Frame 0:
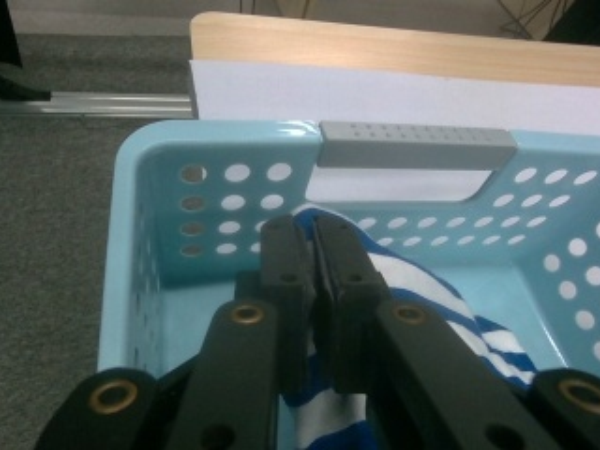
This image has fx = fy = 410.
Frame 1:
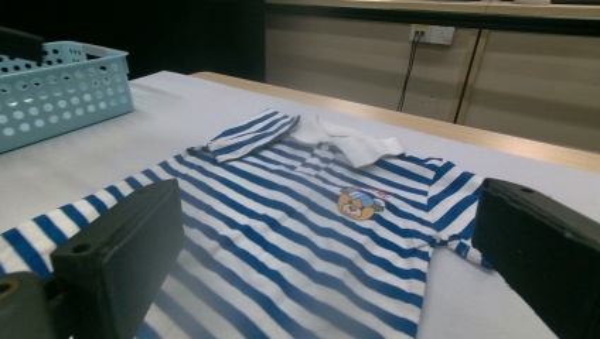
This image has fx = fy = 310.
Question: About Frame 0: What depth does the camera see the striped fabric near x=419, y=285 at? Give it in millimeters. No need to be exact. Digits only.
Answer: 111

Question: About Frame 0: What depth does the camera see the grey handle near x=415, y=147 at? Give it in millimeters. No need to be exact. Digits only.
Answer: 148

